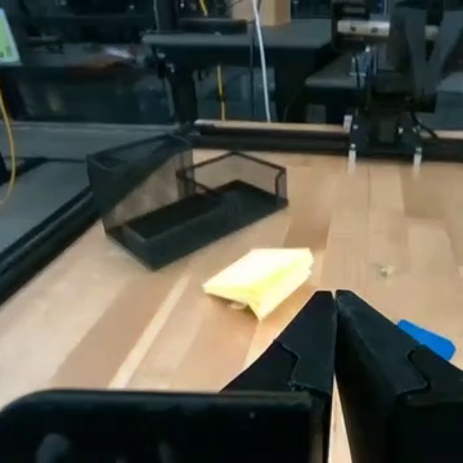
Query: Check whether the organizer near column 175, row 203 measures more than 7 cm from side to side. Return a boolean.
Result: true
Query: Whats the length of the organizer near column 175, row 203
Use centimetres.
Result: 22 cm
